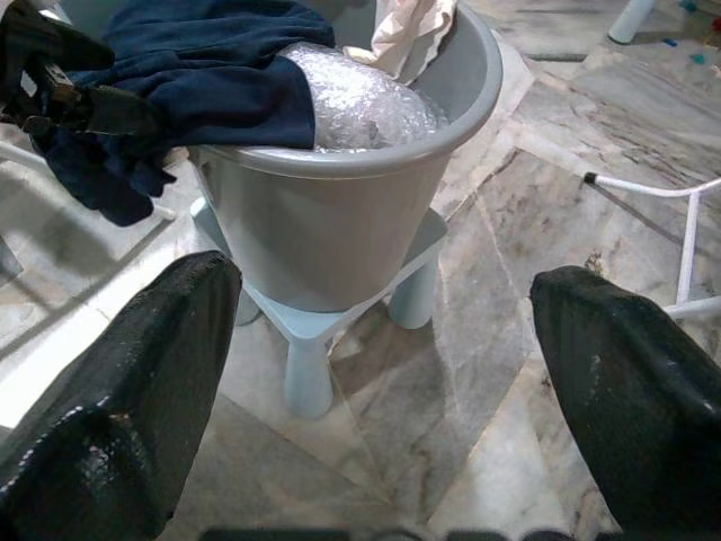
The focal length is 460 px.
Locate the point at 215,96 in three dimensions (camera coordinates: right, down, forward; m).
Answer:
(-0.099, -0.116, 0.312)

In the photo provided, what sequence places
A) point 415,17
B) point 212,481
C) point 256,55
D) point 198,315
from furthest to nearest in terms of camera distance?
point 212,481
point 415,17
point 256,55
point 198,315

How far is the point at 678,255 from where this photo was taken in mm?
1027

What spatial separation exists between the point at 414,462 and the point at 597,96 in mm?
1151

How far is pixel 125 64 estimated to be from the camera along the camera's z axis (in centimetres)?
32.0

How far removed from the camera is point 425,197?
423 millimetres

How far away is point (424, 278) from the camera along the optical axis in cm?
75.9

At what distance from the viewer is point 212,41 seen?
33.9cm

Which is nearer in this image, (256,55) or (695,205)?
(256,55)

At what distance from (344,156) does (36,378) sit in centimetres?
74.2

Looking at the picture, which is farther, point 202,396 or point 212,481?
point 212,481

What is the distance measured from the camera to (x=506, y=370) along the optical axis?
848 millimetres

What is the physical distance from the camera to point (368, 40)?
51.0 cm

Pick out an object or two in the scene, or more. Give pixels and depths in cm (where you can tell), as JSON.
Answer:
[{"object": "small pale-blue plastic stool", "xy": [328, 328], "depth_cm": 57.4}, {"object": "clear plastic wrapping", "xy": [361, 106]}]

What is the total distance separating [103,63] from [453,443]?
0.724m

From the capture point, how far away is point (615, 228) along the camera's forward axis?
3.464 ft

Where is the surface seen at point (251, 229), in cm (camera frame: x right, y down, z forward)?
(-10.2, -3.4, 43.2)

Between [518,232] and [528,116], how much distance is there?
40.4 cm
